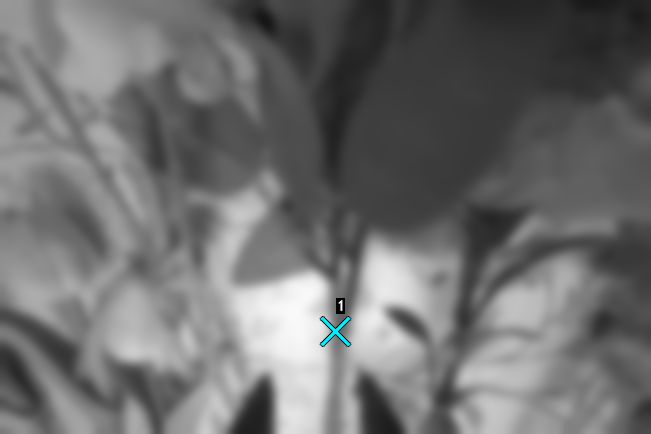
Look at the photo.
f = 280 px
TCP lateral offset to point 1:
right 0.006 m
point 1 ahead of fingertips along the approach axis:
0.039 m
